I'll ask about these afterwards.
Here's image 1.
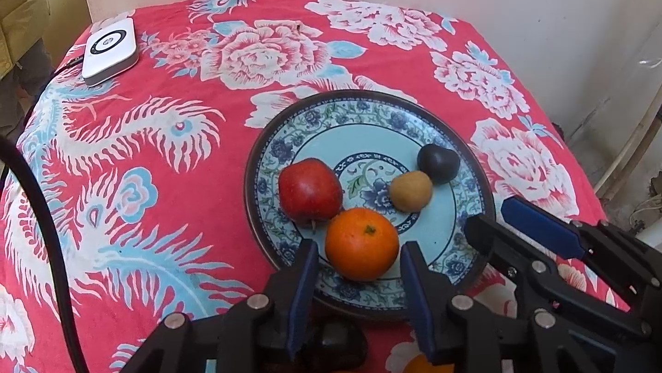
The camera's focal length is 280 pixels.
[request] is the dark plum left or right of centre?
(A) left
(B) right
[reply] B
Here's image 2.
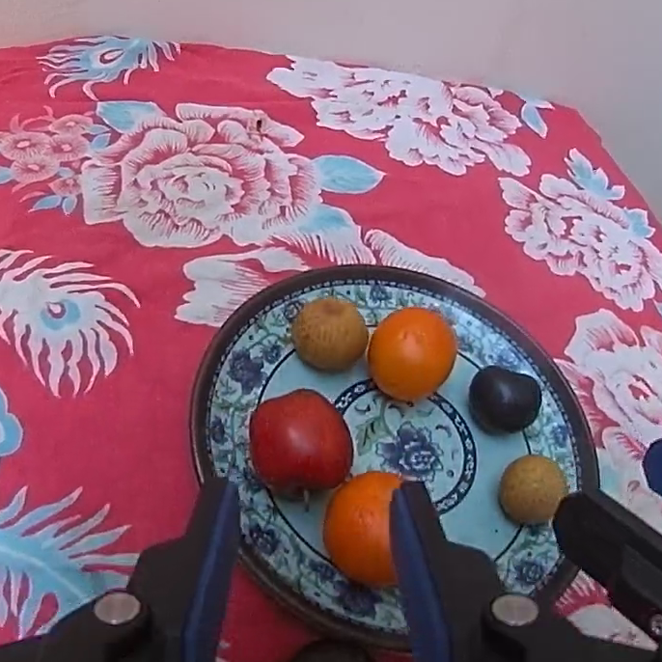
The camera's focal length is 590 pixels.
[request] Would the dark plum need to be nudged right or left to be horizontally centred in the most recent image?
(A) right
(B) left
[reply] B
